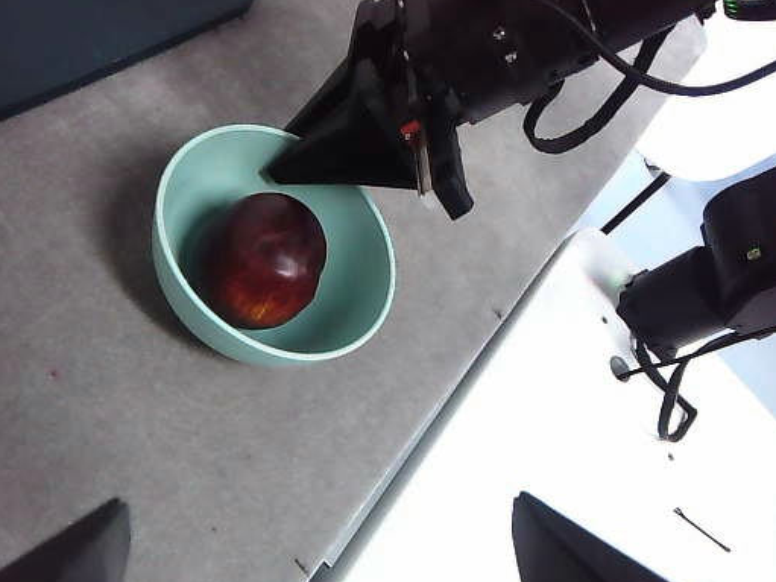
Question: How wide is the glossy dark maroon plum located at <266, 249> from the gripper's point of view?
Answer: 5.8 centimeters

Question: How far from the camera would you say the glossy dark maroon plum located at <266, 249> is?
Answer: 30.6 centimeters

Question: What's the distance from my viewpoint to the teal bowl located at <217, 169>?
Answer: 33.8 centimeters

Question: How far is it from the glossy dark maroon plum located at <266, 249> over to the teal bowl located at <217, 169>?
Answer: 6.1 centimeters

